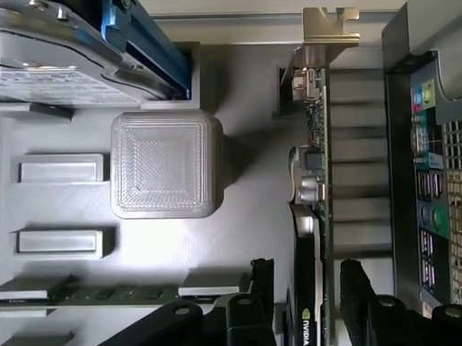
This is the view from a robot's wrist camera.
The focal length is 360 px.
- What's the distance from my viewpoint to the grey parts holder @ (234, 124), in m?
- 0.235 m
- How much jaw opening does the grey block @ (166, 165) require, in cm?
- 2.9 cm
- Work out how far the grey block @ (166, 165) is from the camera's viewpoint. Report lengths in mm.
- 94 mm
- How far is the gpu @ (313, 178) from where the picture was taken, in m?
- 0.164 m
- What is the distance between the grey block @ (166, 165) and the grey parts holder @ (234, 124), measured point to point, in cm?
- 14.2 cm
